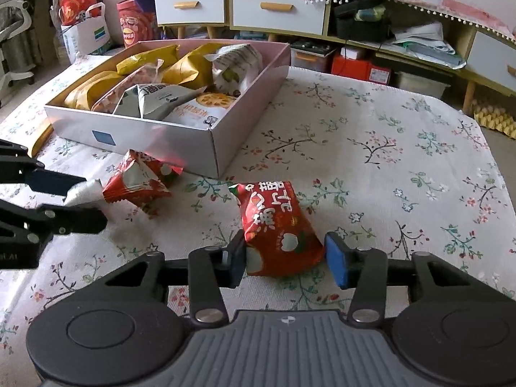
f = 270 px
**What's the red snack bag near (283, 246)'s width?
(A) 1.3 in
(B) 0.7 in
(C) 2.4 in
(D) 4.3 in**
A

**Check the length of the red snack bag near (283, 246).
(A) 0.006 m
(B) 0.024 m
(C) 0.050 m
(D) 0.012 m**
C

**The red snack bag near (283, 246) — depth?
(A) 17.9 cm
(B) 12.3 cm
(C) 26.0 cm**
B

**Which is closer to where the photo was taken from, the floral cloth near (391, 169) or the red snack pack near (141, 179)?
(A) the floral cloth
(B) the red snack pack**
B

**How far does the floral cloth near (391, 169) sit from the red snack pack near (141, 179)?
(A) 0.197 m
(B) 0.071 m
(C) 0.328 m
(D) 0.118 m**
A

